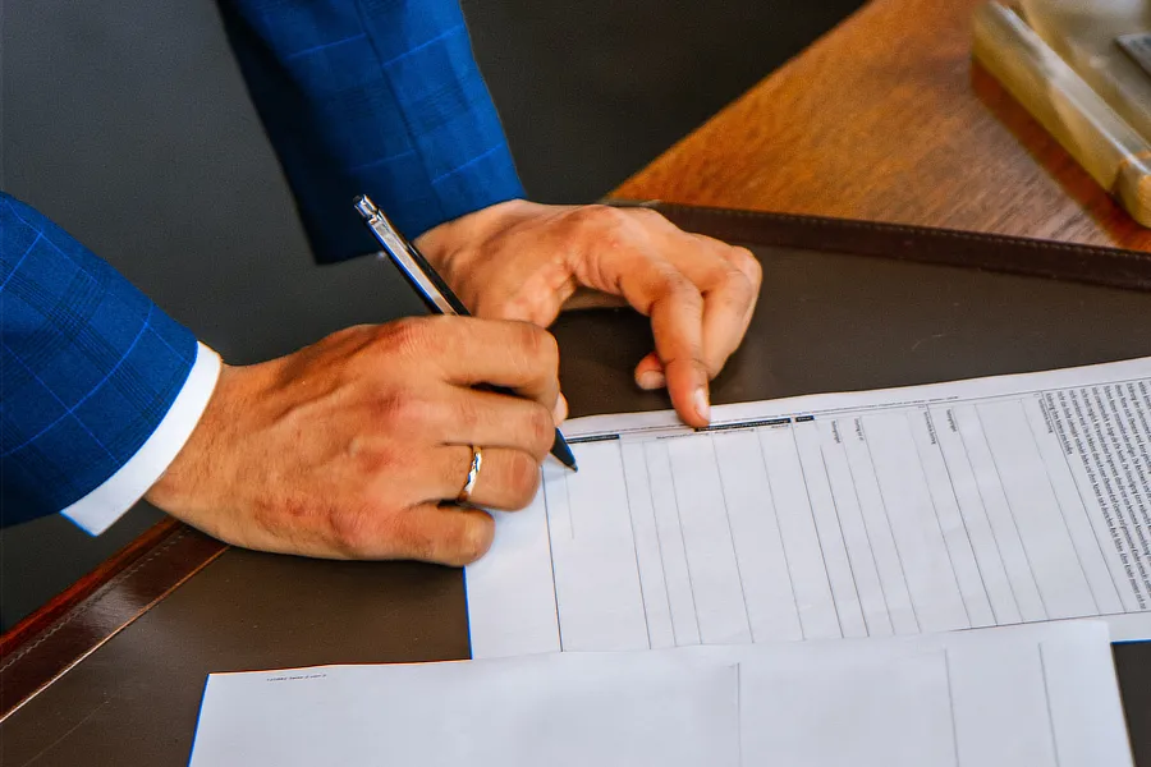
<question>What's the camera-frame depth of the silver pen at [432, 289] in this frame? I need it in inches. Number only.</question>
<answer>23.3</answer>
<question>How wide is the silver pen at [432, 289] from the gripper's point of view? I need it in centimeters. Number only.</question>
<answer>1.0</answer>
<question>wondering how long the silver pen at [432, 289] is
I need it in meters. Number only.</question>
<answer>0.130</answer>
